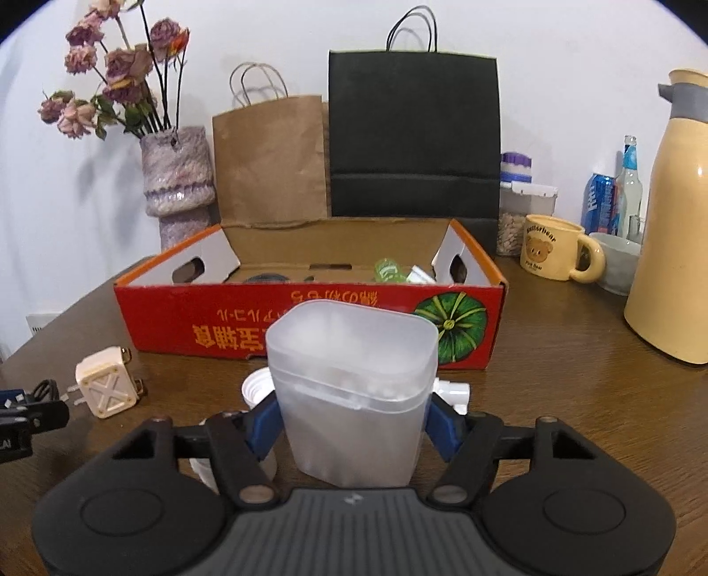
Quick one: depth of the spot at pixel (343, 124)?
A. 0.413 meters B. 0.282 meters
A.
Quick one: depth of the spot at pixel (438, 291)?
A. 0.211 meters B. 0.134 meters C. 0.085 meters
A.
Quick one: depth of the spot at pixel (582, 340)?
A. 0.486 meters B. 0.149 meters C. 0.269 meters D. 0.878 meters
C.
Quick one: depth of the spot at pixel (533, 398)?
A. 0.208 meters B. 0.137 meters
A.
Quick one: depth of the spot at pixel (381, 443)?
A. 0.110 meters B. 0.204 meters C. 0.059 meters
A.
Quick one: depth of the spot at pixel (293, 107)?
A. 0.283 meters B. 0.446 meters
B.
What's the spatial distance between the spot at pixel (582, 340) and the spot at pixel (343, 124)?
A. 0.648 meters B. 0.413 meters
B.
Distance of the spot at pixel (479, 208) from camera < 0.3 meters?
A. Yes B. No
B.
